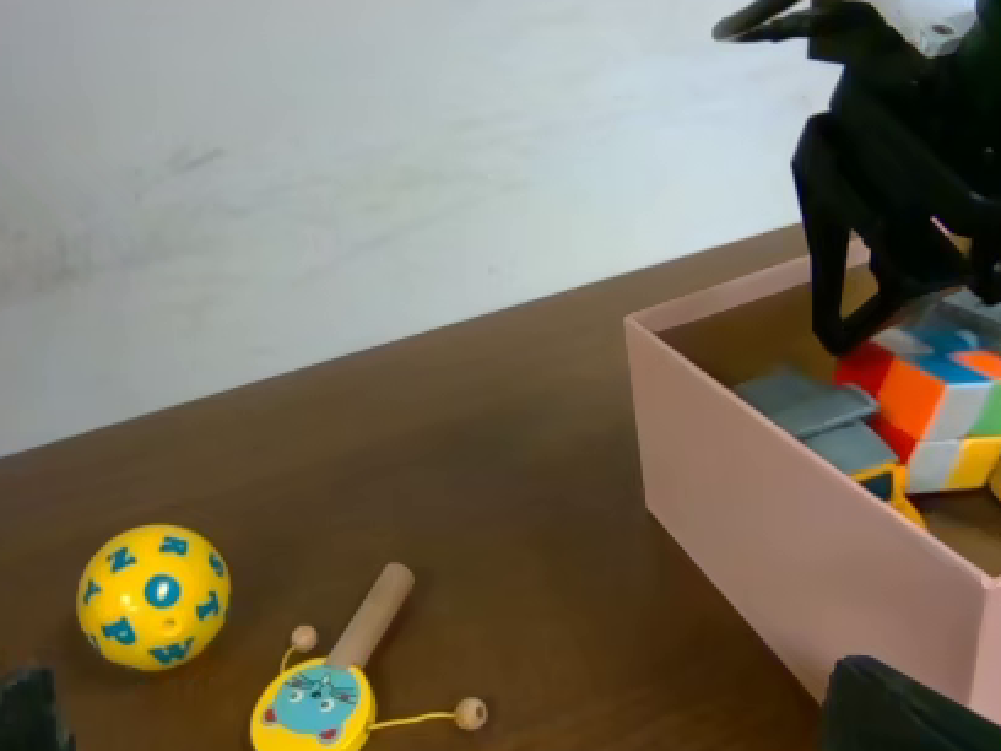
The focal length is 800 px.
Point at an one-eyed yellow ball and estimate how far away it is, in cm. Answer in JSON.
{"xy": [158, 577], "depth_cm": 33.1}
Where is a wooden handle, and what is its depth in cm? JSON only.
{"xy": [376, 614], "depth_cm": 34.7}
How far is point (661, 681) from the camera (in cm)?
29.9
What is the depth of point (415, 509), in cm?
43.0
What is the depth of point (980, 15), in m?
0.222
